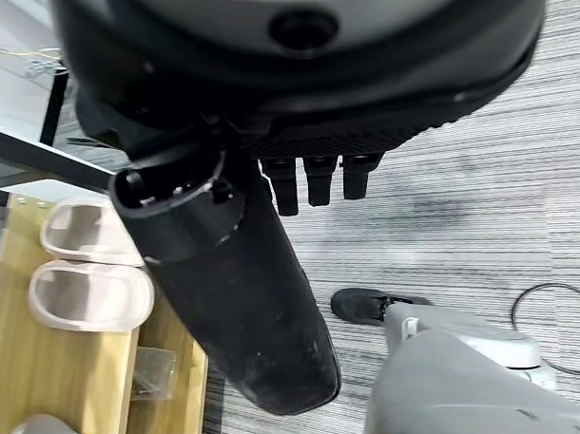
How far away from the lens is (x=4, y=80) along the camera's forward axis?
95.6cm

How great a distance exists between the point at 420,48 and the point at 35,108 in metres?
1.441

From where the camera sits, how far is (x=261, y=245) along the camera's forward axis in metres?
0.075

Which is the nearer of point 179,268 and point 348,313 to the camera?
point 179,268

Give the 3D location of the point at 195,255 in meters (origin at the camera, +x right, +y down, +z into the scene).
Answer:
(-0.022, 0.009, 0.065)

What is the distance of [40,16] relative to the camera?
1.065m

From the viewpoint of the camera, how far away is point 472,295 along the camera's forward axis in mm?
554

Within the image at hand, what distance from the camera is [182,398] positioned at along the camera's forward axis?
558 mm

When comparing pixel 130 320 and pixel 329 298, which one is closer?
pixel 130 320

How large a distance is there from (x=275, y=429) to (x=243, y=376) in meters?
0.636

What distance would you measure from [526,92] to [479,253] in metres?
0.339

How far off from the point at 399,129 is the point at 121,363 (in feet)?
1.573

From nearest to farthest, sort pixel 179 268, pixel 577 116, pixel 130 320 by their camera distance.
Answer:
pixel 179 268, pixel 130 320, pixel 577 116

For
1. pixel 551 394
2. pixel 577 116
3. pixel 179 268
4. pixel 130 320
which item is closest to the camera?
pixel 179 268

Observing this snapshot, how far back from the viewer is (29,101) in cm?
103.8

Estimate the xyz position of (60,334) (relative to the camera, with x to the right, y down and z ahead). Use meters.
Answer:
(-0.375, 0.193, 0.457)

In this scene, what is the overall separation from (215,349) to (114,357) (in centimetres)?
42.5

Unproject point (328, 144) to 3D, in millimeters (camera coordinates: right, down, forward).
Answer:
(10, -18, 73)

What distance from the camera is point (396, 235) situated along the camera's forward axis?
611 millimetres

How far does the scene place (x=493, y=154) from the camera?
58.8 centimetres

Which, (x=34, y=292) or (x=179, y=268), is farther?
(x=34, y=292)

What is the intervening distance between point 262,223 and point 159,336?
2.113 feet

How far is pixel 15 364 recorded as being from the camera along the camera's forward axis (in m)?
0.447
